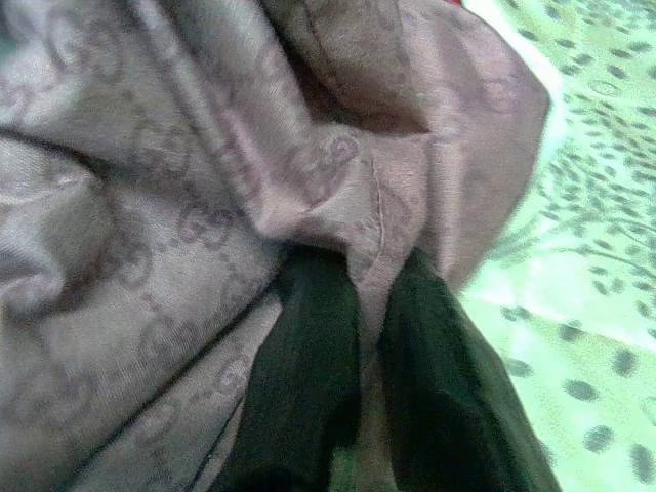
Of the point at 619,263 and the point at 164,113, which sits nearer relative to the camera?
the point at 164,113

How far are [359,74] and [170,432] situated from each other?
0.074 m

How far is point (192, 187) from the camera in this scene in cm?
7.7

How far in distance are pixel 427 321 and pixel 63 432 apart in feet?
0.189

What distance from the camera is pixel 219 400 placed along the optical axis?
0.245ft

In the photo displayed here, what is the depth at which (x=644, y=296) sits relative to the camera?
0.125 m

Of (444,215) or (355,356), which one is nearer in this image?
(355,356)

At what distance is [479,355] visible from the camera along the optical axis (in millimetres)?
63

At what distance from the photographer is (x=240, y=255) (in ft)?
0.263

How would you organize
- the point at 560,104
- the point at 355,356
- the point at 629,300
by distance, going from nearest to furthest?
the point at 355,356 < the point at 629,300 < the point at 560,104

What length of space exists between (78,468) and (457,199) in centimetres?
9.3

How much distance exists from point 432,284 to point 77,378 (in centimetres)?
5.8

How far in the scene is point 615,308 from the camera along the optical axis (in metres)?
0.123

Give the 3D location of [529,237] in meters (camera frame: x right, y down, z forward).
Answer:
(0.063, -0.002, 0.127)

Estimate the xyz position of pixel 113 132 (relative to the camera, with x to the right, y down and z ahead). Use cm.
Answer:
(-3.5, -1.9, 6.9)

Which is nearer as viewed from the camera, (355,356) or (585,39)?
(355,356)

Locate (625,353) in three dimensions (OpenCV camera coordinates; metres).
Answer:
(0.085, 0.030, 0.116)

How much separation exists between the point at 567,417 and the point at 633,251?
0.061 metres

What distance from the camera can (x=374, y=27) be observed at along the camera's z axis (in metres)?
0.078

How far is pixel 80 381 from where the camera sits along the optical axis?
0.209ft

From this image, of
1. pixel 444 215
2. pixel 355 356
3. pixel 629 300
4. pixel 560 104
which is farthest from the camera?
pixel 560 104

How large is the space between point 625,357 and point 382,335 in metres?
0.084

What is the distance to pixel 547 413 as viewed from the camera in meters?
0.107
